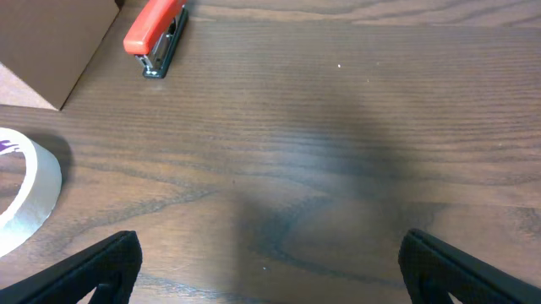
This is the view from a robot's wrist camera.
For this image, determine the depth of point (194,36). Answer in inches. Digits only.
10.6
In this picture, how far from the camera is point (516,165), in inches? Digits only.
7.7
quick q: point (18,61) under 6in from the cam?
No
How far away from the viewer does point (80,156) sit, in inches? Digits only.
8.3
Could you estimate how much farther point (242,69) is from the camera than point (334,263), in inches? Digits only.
3.0
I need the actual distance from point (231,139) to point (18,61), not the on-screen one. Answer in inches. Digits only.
6.3
